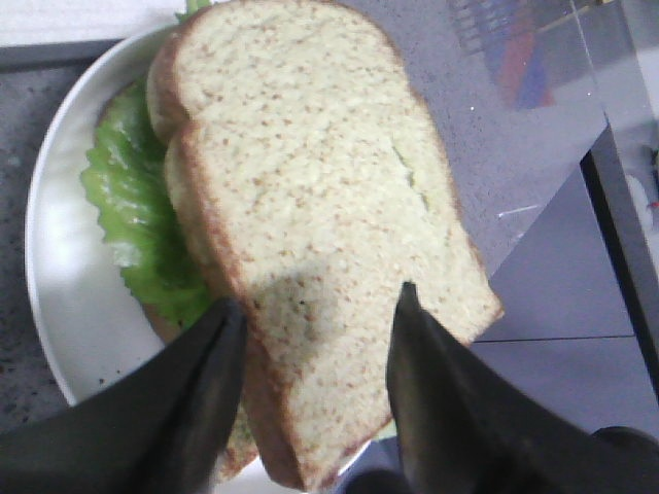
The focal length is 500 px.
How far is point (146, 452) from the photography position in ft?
0.202

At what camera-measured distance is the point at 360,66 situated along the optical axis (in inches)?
7.01

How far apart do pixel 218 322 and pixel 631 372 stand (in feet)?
3.487

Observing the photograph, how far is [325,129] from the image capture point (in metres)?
0.163

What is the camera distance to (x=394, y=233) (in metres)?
0.175

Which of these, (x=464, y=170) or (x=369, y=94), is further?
(x=464, y=170)

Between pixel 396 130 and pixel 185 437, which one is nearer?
pixel 185 437

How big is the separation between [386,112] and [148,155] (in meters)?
0.083

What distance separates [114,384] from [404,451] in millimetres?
63

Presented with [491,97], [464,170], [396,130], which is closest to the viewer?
[396,130]

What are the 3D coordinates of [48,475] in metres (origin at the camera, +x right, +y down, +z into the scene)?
(-0.030, 0.027, 0.054)

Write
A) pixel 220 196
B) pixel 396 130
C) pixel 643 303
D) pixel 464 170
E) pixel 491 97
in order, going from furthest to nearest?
pixel 643 303
pixel 491 97
pixel 464 170
pixel 396 130
pixel 220 196

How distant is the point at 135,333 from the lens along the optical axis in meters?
0.167

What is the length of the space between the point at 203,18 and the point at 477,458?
5.08 inches

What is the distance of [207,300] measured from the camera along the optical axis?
0.150m

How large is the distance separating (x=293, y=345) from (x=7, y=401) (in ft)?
0.263

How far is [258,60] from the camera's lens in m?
0.152

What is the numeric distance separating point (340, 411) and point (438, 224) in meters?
0.078

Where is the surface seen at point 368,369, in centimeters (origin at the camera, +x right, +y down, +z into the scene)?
(1.2, 4.6, 15.8)

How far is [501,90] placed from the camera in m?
0.479

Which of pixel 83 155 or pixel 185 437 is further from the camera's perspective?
pixel 83 155

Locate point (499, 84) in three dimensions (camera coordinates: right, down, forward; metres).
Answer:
(0.160, -0.132, 0.479)

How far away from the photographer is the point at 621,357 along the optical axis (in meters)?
0.953
